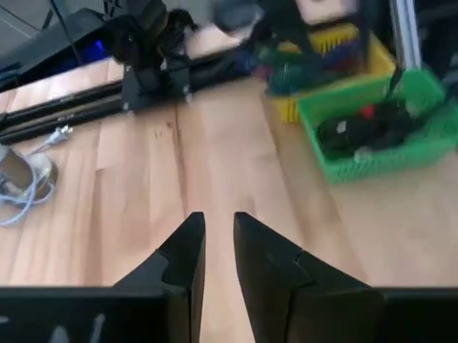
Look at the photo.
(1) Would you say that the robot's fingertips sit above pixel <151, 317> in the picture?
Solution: yes
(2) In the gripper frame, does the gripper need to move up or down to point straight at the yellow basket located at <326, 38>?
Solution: up
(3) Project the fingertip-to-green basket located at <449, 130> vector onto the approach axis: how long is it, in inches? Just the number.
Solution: 9.0
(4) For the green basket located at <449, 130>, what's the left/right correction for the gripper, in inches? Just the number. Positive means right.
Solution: 10.4
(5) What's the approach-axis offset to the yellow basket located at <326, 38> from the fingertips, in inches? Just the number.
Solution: 15.4
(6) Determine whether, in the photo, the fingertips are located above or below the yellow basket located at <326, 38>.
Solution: below
